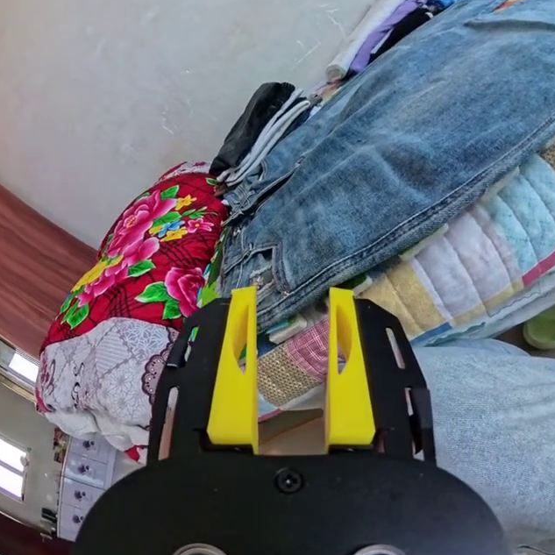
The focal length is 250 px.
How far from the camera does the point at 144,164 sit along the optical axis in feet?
3.965

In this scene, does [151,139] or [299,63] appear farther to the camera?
[151,139]

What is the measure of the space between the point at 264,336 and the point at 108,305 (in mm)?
448

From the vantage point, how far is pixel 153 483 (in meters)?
0.043

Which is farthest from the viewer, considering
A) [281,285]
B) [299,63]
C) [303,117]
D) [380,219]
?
[299,63]

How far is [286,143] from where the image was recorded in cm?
66.3

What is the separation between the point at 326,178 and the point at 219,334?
0.995 feet

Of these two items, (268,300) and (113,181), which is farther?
(113,181)

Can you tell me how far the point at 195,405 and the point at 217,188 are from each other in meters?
0.964

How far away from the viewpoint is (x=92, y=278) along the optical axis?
72.7cm

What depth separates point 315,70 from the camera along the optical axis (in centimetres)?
94.0

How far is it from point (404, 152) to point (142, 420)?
0.546m

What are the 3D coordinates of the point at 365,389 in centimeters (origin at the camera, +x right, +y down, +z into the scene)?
(2.7, 3.5, 7.0)

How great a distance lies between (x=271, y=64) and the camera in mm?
921

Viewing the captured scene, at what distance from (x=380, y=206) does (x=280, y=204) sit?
24.5cm

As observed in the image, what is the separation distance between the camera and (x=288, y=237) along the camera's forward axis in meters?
0.357

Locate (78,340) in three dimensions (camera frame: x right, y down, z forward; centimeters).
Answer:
(-51.2, 15.4, 50.5)

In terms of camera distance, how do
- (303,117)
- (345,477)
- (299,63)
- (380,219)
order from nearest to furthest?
1. (345,477)
2. (380,219)
3. (303,117)
4. (299,63)

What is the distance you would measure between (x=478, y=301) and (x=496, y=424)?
12.6cm

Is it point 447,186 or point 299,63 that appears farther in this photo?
point 299,63

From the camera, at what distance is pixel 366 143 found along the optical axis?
12.71 inches

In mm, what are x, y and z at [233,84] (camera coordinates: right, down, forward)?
(-227, -926, 981)

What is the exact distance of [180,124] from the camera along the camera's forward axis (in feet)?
3.587
